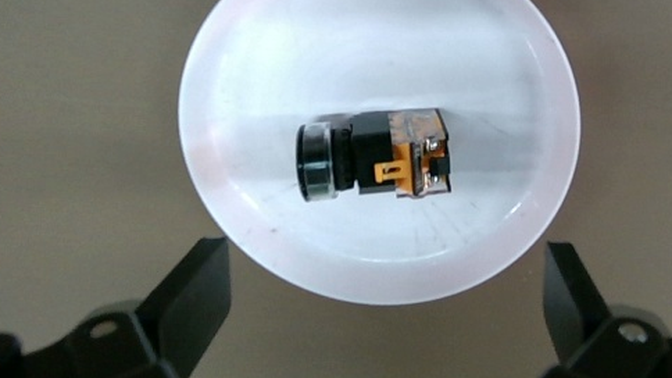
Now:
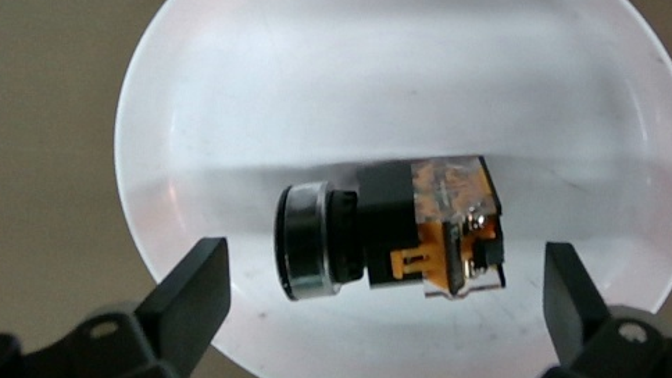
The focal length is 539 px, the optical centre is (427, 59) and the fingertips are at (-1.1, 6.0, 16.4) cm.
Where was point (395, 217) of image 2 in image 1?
[377, 141]
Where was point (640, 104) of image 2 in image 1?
[545, 77]
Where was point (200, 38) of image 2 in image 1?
[242, 23]
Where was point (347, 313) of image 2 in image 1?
[337, 227]
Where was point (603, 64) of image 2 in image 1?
[520, 48]
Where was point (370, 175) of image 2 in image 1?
[359, 119]
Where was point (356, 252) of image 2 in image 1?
[351, 165]
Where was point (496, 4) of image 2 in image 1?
[449, 5]
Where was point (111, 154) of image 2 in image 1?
[175, 104]
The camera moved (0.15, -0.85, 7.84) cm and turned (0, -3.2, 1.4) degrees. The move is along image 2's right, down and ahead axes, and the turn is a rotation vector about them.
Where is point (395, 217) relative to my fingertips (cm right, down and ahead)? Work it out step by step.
Match in image 1: (377, 141)
Lens distortion: small
With the camera's turn undone = (377, 141) rotated by (0, 3.2, -1.4) degrees = (409, 142)
Disparity in y = 142 - 217 = -75 px
Pixels from centre = 142 - 59 = 83 px
Depth = (focal length * move down - pixels from centre * move ahead) / disparity = (539 * (-0.85) - 83 * 7.84) / (-75) = (-458.15 - 650.72) / (-75) = -1108.87 / (-75) = 14.8 cm
Right of the camera = (x - centre x) * depth / focal length = (395 - 427) * 14.8 / 539 = -0.9 cm
Down from the camera = (y - centre y) * depth / focal length = (217 - 59) * 14.8 / 539 = 4.3 cm
From the fingertips = (right, down, depth) - fingertips = (-0.9, 4.3, 14.8) - (-1.1, 6.0, 16.4) = (0.2, -1.7, -1.6) cm
Between the fingers? maybe
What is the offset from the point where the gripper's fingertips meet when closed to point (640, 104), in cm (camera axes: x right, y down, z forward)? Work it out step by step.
Match in image 1: (545, 77)
Lens distortion: small
With the camera's turn undone = (545, 77) rotated by (0, 3.2, -1.4) degrees = (577, 74)
Disparity in x = 577 - 640 = -63 px
Pixels from centre = 577 - 427 = 150 px
Depth = (focal length * move right - pixels from centre * move ahead) / disparity = (539 * 0.15 - 150 * 7.84) / (-63) = (80.85 - 1176) / (-63) = -1095.15 / (-63) = 17.4 cm
Right of the camera = (x - centre x) * depth / focal length = (640 - 427) * 17.4 / 539 = 6.9 cm
Down from the camera = (y - centre y) * depth / focal length = (104 - 59) * 17.4 / 539 = 1.5 cm
From the fingertips = (right, down, depth) - fingertips = (6.9, 1.5, 17.4) - (-1.1, 6.0, 16.4) = (8.0, -4.5, 1.0) cm
Between the fingers? no
